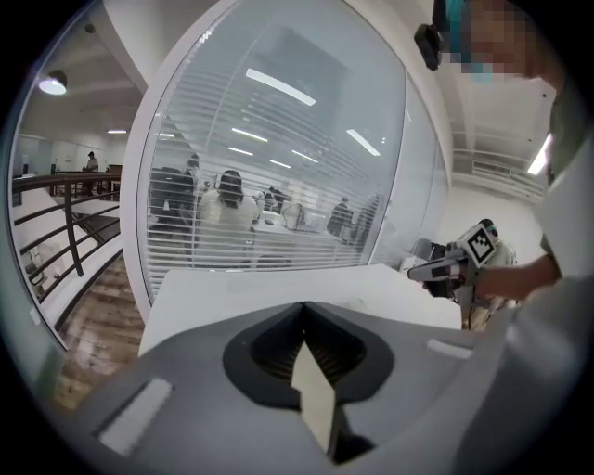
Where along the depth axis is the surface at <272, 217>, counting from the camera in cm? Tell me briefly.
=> Depth: 45.2 cm.
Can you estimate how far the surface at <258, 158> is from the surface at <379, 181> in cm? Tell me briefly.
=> It's about 63.0 cm.
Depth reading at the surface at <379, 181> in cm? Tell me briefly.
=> It's 66.7 cm away.
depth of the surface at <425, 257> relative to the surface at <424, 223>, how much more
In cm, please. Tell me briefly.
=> 63.8 cm.
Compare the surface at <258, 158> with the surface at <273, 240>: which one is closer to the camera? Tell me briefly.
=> That would be the surface at <258, 158>.
